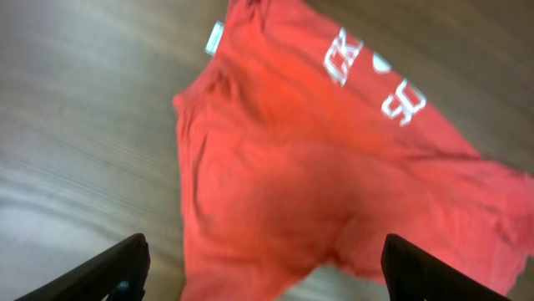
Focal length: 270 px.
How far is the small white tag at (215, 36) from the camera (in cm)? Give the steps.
Actual span ≈ 4.0 cm
Endpoints: (209, 54), (221, 23)
Span in the image = √((221 − 209)² + (54 − 23)²) = 33 px
Distance from the camera = focal length × actual span ÷ span in the image = 270 × 4.0 ÷ 33 = 32.7 cm
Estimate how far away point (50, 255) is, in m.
0.33
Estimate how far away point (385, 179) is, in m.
0.41
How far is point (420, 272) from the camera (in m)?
0.07
